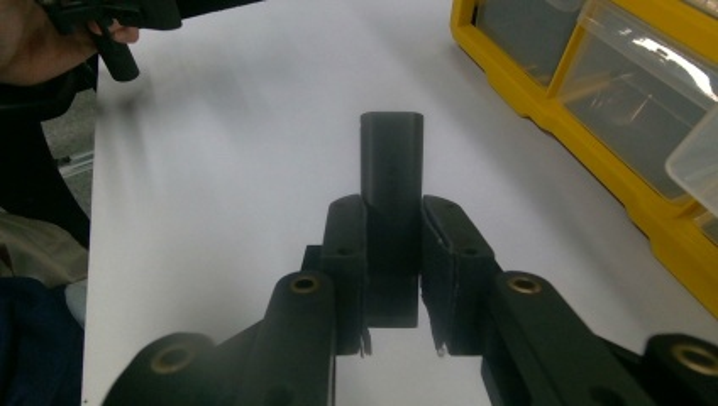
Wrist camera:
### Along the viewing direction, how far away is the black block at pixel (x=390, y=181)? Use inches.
3.7

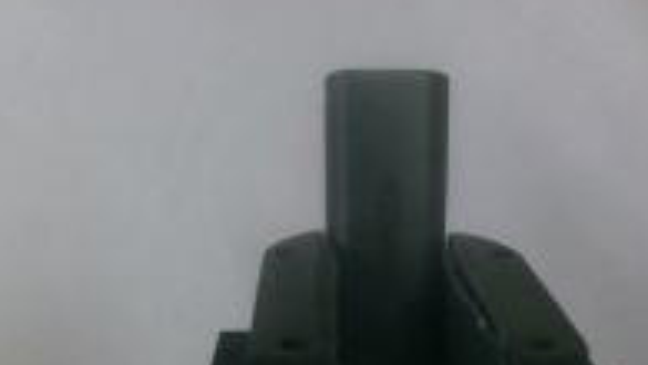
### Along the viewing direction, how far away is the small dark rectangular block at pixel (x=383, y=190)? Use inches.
3.6

